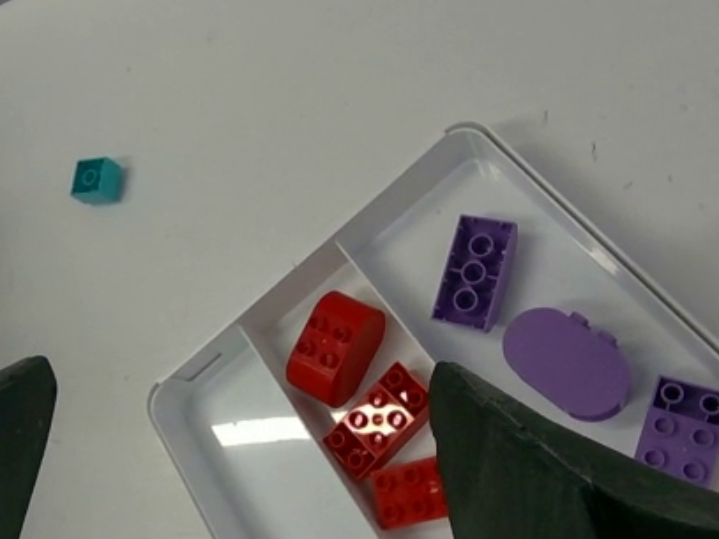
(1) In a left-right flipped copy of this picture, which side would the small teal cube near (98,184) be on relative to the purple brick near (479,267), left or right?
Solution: right
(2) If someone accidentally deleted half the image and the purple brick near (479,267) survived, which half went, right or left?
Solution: left
